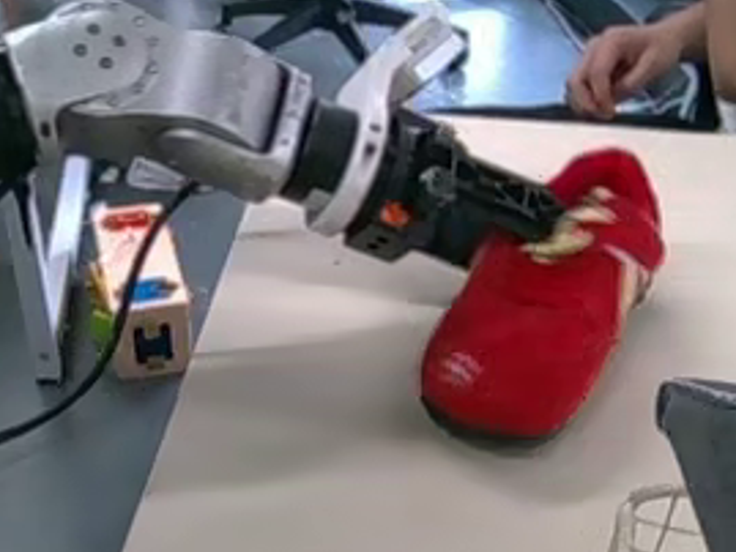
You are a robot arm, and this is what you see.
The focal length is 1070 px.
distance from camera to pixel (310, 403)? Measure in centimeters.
46.4 centimeters
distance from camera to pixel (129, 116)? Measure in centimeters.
43.3 centimeters
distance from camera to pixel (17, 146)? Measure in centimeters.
43.4 centimeters
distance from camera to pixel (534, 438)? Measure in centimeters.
43.1 centimeters
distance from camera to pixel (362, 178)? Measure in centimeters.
45.5 centimeters
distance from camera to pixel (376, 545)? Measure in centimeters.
40.4 centimeters
